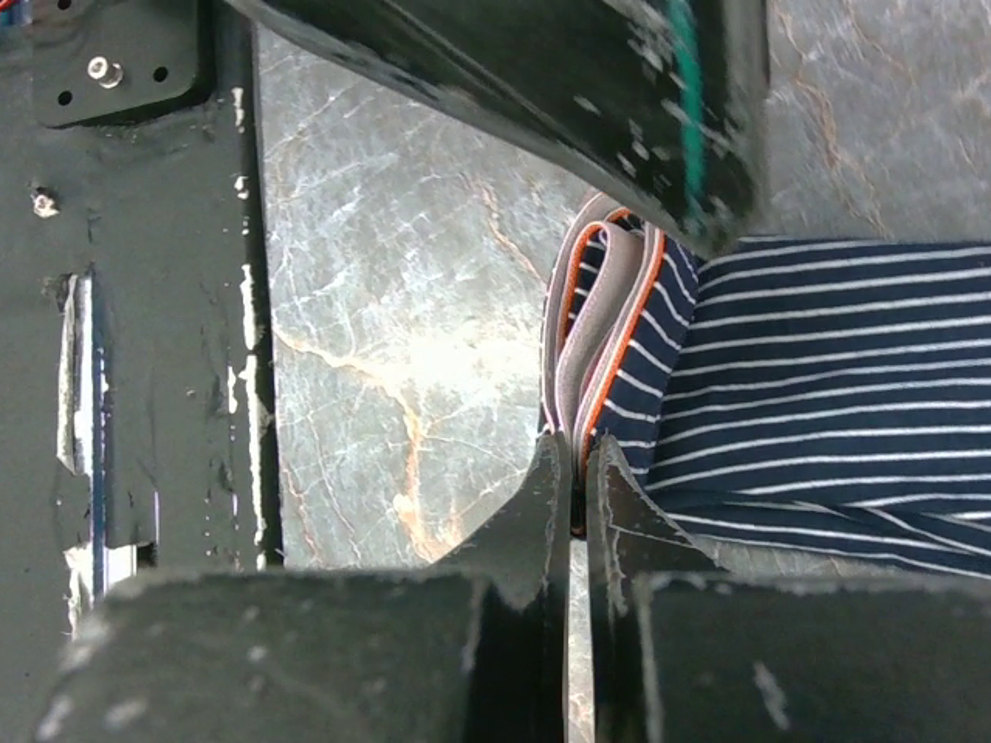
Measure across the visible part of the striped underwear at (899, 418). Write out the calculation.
Real size ≈ 8.8 cm
Endpoints: (890, 563), (912, 245)
Size in pixels = √((912 − 890)² + (563 − 245)²) = 319 px
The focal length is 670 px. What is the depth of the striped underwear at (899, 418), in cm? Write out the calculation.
Depth = focal length × real size / size in pixels = 670 × 8.8 / 319 = 18.5 cm
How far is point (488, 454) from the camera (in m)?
0.21
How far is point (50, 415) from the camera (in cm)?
23.3
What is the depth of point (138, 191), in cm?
24.3
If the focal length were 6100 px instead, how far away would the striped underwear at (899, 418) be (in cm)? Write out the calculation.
Depth = focal length × real size / size in pixels = 6100 × 8.8 / 319 = 168.3 cm
